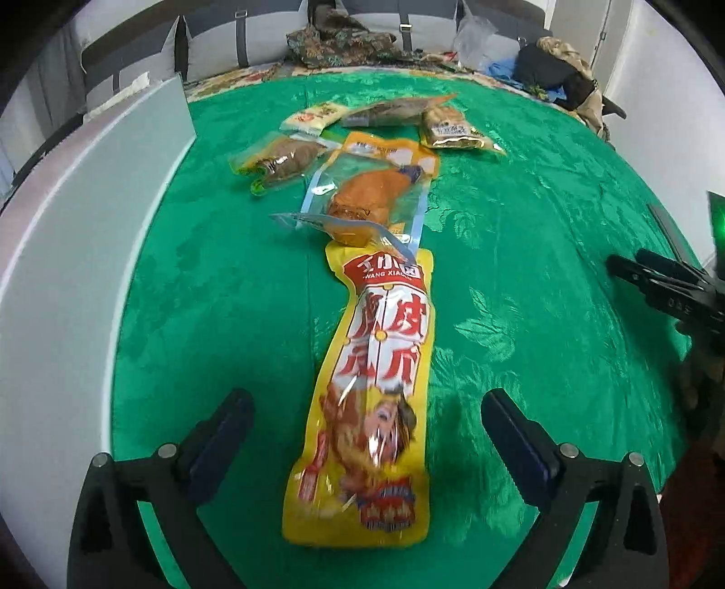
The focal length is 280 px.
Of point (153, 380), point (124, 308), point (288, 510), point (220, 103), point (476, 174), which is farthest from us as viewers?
point (220, 103)

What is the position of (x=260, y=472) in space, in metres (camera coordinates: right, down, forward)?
(-0.049, 0.075, 0.108)

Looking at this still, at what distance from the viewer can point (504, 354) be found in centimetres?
14.3

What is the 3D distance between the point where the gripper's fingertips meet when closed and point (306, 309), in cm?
5.2

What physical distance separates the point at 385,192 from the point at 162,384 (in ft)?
0.612

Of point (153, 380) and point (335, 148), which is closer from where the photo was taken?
point (153, 380)

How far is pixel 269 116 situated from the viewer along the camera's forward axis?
0.280 meters

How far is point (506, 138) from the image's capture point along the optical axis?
0.933 feet

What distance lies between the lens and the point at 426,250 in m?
0.173

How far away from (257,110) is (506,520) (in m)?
0.487

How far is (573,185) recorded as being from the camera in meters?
0.248

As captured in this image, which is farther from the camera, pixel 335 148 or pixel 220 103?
pixel 220 103

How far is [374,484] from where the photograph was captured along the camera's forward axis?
97 mm

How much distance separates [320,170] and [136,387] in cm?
20.9

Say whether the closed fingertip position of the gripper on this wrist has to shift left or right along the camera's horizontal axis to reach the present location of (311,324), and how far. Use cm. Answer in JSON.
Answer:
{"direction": "left", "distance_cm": 2.9}

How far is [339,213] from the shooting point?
16.1 centimetres

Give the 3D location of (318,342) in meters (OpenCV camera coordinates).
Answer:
(-0.024, 0.016, 0.141)

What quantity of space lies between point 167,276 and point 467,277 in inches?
7.92

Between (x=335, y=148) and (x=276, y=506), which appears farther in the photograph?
(x=335, y=148)

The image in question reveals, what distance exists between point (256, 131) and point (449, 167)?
0.721 ft

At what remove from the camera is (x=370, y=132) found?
25.3 centimetres

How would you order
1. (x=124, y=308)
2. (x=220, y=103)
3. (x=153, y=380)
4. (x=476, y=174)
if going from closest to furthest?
1. (x=153, y=380)
2. (x=124, y=308)
3. (x=476, y=174)
4. (x=220, y=103)

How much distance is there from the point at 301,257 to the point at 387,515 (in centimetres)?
14.8

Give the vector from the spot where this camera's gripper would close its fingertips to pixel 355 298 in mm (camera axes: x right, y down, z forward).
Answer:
(-5, -41, 15)

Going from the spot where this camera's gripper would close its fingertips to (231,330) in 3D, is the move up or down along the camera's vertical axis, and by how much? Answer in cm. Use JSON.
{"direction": "up", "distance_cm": 2.4}

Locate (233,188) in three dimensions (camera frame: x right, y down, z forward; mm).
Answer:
(-113, -104, 203)

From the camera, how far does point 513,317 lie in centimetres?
15.5
